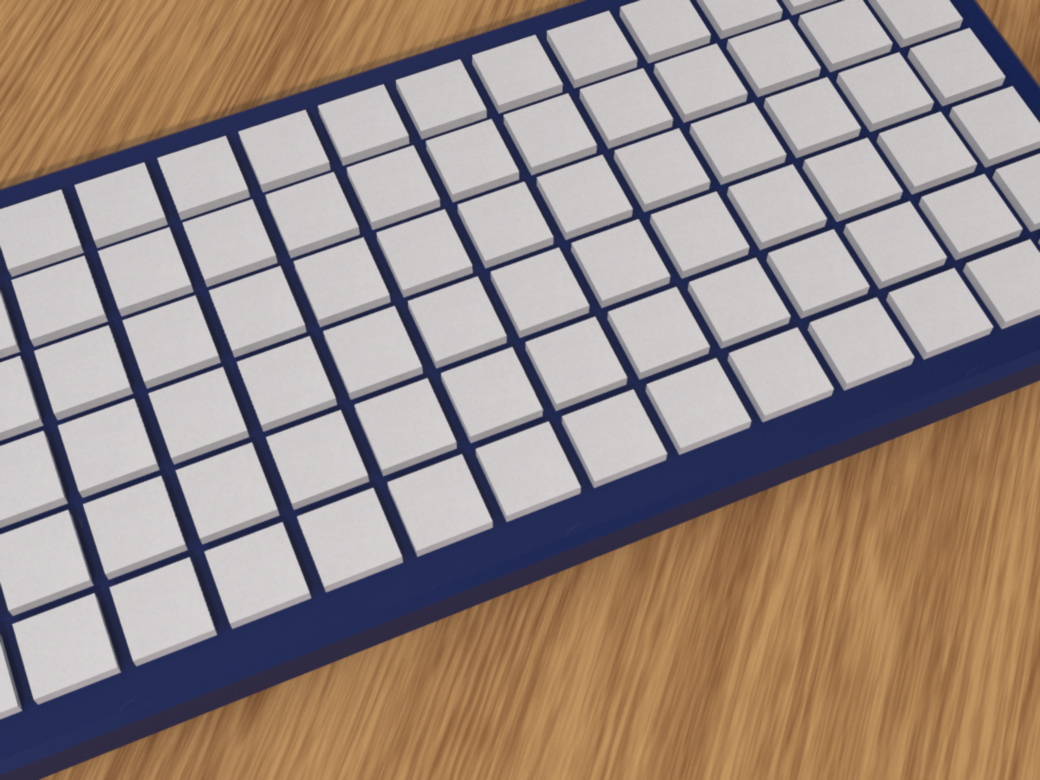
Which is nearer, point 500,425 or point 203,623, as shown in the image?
point 203,623

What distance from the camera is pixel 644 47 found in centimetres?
36.4

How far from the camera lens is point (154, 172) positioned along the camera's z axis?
0.350m

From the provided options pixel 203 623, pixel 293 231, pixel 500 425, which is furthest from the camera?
pixel 293 231

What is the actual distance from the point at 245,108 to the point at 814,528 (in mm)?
168

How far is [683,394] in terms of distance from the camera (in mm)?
320

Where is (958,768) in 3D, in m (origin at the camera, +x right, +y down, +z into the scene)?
(0.084, 0.073, 0.300)

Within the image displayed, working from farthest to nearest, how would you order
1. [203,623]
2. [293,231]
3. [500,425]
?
[293,231], [500,425], [203,623]

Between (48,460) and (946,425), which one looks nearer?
(48,460)

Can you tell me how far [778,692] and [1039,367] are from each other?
0.091m

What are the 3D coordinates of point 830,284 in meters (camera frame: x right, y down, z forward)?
(0.066, -0.022, 0.332)

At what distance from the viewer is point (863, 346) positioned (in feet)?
1.067

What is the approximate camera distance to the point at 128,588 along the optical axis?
0.299 m

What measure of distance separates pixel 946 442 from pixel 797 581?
1.85 inches

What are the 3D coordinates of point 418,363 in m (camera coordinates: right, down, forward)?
(-0.021, -0.005, 0.323)

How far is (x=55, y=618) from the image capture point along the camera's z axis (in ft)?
0.971

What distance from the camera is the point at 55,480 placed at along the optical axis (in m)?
0.310

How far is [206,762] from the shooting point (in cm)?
30.0

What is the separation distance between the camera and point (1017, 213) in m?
0.345

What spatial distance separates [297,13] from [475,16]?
4.5cm

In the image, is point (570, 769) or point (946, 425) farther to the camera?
point (946, 425)

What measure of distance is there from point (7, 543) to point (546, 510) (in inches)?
4.15

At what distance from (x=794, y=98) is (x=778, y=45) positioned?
0.016m
